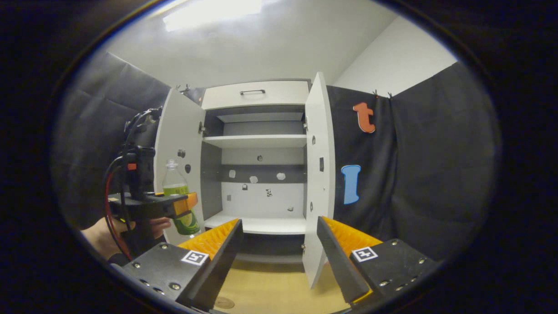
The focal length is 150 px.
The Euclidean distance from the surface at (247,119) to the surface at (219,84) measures 28.9 cm.
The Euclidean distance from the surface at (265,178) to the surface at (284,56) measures 182.8 cm.
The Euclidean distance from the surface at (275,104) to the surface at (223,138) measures 27.9 cm.
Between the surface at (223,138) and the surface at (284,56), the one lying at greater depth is the surface at (284,56).
